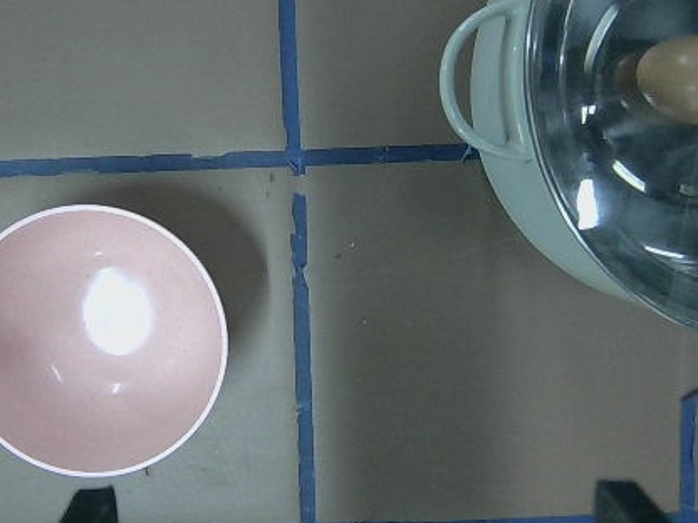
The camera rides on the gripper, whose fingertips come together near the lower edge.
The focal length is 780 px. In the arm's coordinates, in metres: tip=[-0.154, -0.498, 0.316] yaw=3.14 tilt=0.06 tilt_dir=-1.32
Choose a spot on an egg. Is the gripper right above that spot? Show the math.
Egg: pixel (693, 77)
Where the gripper would land: (322, 291)
Gap right in the image ≈ 0.182 m
Gap up in the image ≈ 0.112 m
Image right, in the arm's axes = (cos(yaw), sin(yaw)) = (cos(3.14), sin(3.14)) = (-1.000, 0.002)
Image up, in the arm's axes = (-sin(yaw), cos(yaw)) = (-0.002, -1.000)
Move = gap right · image right + gap up · image up = 0.182 · (-1.000, 0.002) + 0.112 · (-0.002, -1.000) = (-0.182, -0.112) m
New position = tip + move = (-0.154, -0.498) + (-0.182, -0.112) = (-0.336, -0.610) m
Distance to move = √((-0.182)² + (-0.112)²) = 0.214 m
Lined up (within 0.02 m)? 0.214 ≥ 0.02, so no
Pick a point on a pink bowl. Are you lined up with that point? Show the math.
Pink bowl: pixel (89, 341)
Where the gripper would land: (322, 291)
Gap right in the image ≈ -0.142 m
Gap up in the image ≈ -0.026 m
Image right, in the arm's axes = (cos(yaw), sin(yaw)) = (cos(3.14), sin(3.14)) = (-1.000, 0.002)
Image up, in the arm's axes = (-sin(yaw), cos(yaw)) = (-0.002, -1.000)
Move = gap right · image right + gap up · image up = -0.142 · (-1.000, 0.002) + (-0.026) · (-0.002, -1.000) = (0.142, 0.026) m
New position = tip + move = (-0.154, -0.498) + (0.142, 0.026) = (-0.012, -0.472) m
Distance to move = √(0.142² + 0.026²) = 0.144 m
Lined up (within 0.02 m)? 0.144 ≥ 0.02, so no
